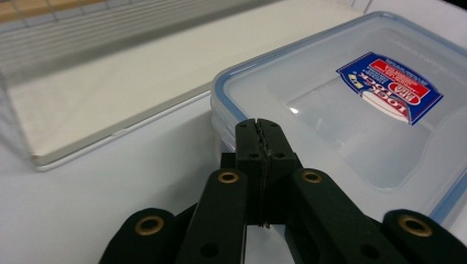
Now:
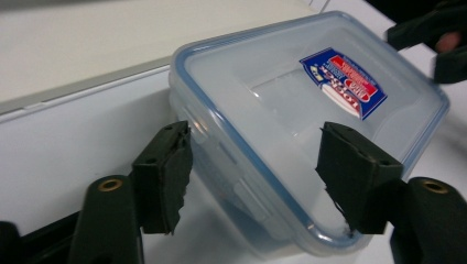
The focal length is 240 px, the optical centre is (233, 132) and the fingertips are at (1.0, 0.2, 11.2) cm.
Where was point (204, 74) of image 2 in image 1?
[241, 95]
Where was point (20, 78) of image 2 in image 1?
[108, 111]
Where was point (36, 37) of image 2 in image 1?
[116, 76]
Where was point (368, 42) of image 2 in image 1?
[417, 38]
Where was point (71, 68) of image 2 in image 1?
[143, 98]
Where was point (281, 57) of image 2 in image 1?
[316, 70]
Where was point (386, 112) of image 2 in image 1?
[443, 114]
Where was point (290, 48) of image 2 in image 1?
[326, 59]
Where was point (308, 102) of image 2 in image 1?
[348, 112]
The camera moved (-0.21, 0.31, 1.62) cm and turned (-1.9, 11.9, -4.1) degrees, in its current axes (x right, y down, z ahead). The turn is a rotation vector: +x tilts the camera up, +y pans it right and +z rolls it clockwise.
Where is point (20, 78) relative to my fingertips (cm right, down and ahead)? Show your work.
Match in image 1: (108, 111)
Lens distortion: small
Corrected for the turn = (108, 111) rotated by (1.9, -11.9, 4.1) degrees = (38, 87)
Parallax in x = 38 − 20 = 18 px
Pixels from centre = 38 − 233 = -195 px
Depth = (focal length × move right − pixels from centre × move ahead) ÷ parallax = (240 × (-0.21) − (-195) × 1.62) ÷ 18 = (-50.4 − (-315.9)) ÷ 18 = 265.5 ÷ 18 = 14.8 cm
Right of the camera ≈ -13.3 cm
Down from the camera ≈ -3.3 cm
Offset = (right, down, depth) − fingertips = (-13.3, -3.3, 14.8) − (1.0, 0.2, 11.2) = (-14.3, -3.5, 3.6) cm
Is that point where the fingertips would close? no
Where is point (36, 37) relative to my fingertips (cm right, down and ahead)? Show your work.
Match in image 1: (116, 76)
Lens distortion: small
Corrected for the turn = (116, 76) rotated by (1.9, -11.9, 4.1) degrees = (50, 48)
Parallax in x = 50 − 36 = 14 px
Pixels from centre = 50 − 233 = -183 px
Depth = (focal length × move right − pixels from centre × move ahead) ÷ parallax = (240 × (-0.21) − (-183) × 1.62) ÷ 14 = (-50.4 − (-296.46)) ÷ 14 = 246.06 ÷ 14 = 17.6 cm
Right of the camera ≈ -14.6 cm
Down from the camera ≈ -7.0 cm
Offset = (right, down, depth) − fingertips = (-14.6, -7.0, 17.6) − (1.0, 0.2, 11.2) = (-15.6, -7.2, 6.4) cm
Is that point where the fingertips would close? no
